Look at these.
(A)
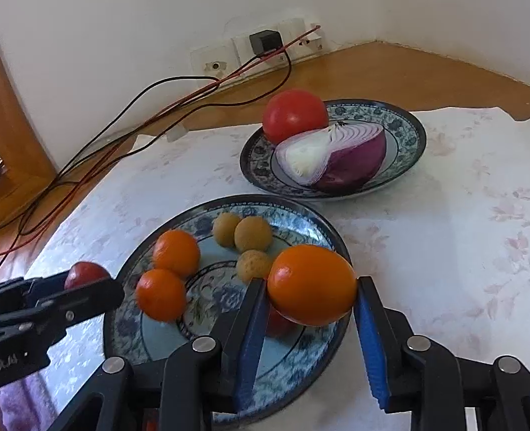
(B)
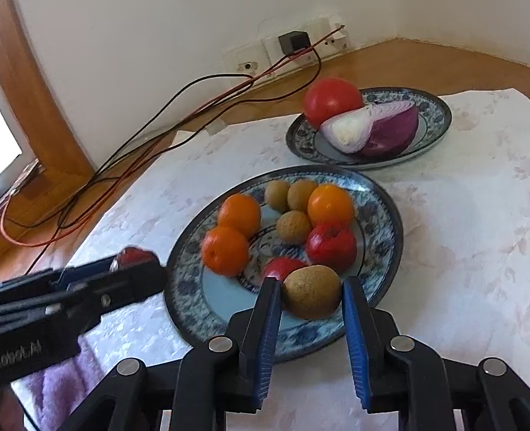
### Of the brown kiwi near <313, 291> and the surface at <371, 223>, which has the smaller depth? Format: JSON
{"result": "brown kiwi near <313, 291>"}

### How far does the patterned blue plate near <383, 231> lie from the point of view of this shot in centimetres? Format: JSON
{"result_cm": 18.9}

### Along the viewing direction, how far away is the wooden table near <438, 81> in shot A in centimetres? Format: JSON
{"result_cm": 36.9}

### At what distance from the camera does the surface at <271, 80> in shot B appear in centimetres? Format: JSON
{"result_cm": 59.2}

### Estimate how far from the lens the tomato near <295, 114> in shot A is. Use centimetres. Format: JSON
{"result_cm": 27.2}

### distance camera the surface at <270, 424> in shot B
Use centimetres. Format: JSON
{"result_cm": 13.5}

